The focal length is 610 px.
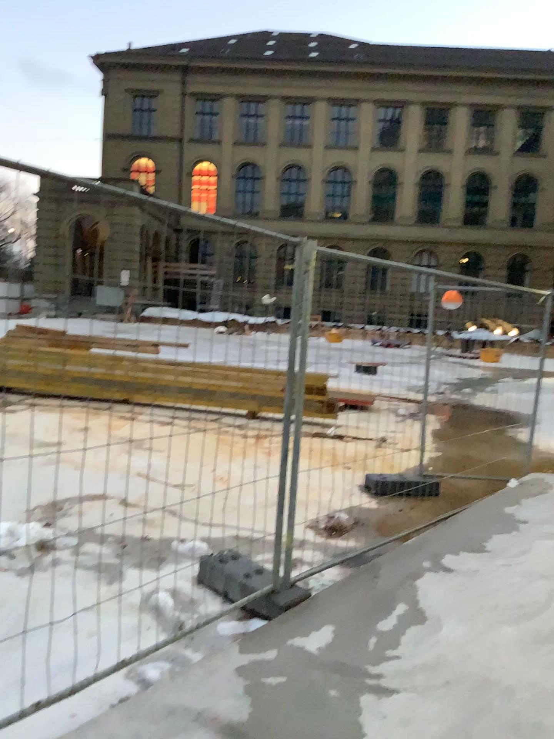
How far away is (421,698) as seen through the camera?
96.4 inches

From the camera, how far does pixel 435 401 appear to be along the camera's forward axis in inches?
172

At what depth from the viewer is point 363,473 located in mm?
3807

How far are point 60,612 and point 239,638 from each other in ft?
2.96

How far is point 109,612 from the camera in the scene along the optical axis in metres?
3.05

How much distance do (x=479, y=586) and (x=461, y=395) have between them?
1.61m

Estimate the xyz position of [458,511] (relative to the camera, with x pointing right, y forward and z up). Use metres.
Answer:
(1.38, 4.62, -1.13)

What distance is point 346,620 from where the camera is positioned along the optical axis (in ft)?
9.88

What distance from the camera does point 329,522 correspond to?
3.60 metres

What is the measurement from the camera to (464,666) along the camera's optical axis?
2.66 meters

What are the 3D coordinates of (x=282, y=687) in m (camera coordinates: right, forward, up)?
(0.03, 2.49, -1.32)

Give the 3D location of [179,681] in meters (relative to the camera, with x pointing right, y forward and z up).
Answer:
(-0.40, 2.53, -1.32)

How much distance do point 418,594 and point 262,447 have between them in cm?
120

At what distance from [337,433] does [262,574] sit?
0.89 meters

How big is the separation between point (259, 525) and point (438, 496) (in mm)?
2021

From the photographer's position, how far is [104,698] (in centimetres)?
242

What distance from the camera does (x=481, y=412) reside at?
489cm
